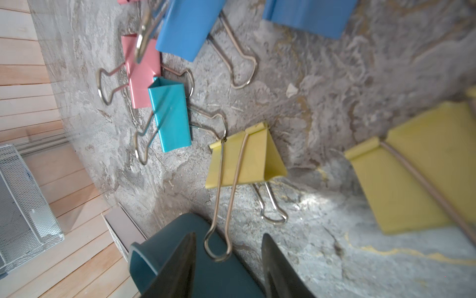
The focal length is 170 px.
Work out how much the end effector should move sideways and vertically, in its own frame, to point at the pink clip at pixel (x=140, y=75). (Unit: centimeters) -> 7.2 cm to the left, 7.6 cm up
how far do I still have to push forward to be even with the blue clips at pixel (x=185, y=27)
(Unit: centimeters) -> 4.7 cm
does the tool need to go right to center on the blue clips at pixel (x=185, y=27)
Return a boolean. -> False
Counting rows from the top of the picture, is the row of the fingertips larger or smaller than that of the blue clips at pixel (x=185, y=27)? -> Larger
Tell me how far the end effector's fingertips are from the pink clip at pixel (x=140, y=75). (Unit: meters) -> 0.132 m
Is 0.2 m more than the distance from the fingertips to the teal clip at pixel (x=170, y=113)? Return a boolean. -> True
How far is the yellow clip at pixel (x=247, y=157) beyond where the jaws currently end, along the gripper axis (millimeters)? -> 22 mm
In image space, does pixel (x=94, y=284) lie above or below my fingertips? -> Below
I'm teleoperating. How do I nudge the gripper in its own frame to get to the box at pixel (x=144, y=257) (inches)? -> 2.8 in to the left, 1.9 in down, 0.8 in forward
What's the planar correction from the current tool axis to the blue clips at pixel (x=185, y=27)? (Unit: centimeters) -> 2.5 cm to the left, 10.2 cm up
